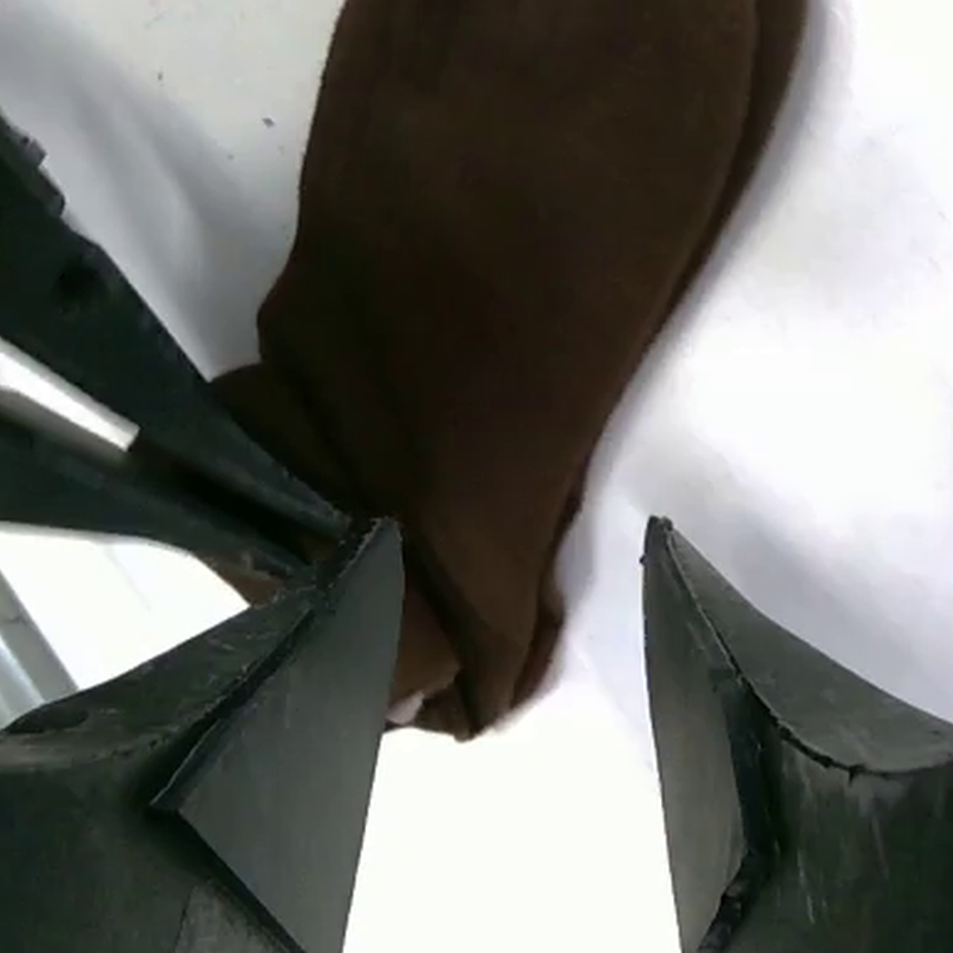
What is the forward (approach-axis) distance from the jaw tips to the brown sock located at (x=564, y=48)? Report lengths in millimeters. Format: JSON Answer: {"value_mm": 78}
